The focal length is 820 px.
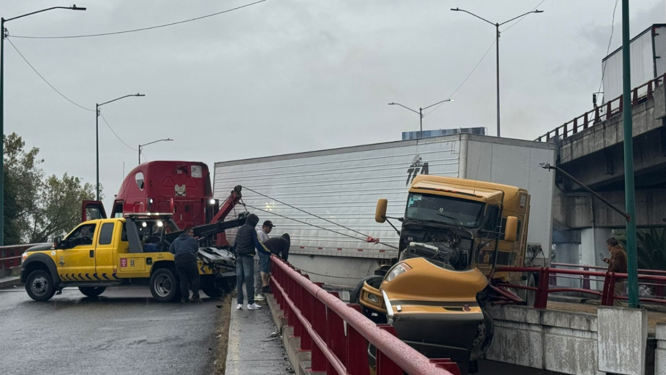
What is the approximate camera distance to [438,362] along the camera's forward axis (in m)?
3.10

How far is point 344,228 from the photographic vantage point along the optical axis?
20.8m

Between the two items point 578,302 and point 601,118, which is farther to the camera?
point 601,118

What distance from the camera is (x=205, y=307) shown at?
1605 cm

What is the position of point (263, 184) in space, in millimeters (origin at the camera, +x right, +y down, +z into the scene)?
(-2078, -100, 24531)

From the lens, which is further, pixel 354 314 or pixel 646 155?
pixel 646 155

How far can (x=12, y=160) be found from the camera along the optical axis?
5712cm

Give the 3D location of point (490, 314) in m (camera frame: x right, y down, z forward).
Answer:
(3.02, 2.43, 15.59)

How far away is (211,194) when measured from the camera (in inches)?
973

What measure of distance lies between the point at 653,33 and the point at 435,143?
1746 cm

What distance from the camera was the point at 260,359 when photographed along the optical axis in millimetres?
9047

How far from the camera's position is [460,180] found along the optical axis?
15711 millimetres

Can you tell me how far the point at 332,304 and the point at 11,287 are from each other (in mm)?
20569

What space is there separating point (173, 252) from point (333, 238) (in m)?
5.48

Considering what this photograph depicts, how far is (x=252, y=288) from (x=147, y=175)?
398 inches

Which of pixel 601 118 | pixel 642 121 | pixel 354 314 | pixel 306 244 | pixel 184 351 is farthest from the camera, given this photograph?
pixel 601 118

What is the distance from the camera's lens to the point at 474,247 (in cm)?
1415

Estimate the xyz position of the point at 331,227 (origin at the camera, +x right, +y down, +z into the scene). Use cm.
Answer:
(-4, 105, 2138)

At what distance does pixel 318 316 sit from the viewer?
731 centimetres

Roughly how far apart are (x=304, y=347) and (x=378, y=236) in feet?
37.2

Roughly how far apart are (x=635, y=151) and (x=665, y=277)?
16.9m

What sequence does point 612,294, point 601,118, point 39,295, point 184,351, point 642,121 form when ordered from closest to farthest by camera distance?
point 184,351, point 612,294, point 39,295, point 642,121, point 601,118

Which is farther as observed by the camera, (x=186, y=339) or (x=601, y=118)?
(x=601, y=118)
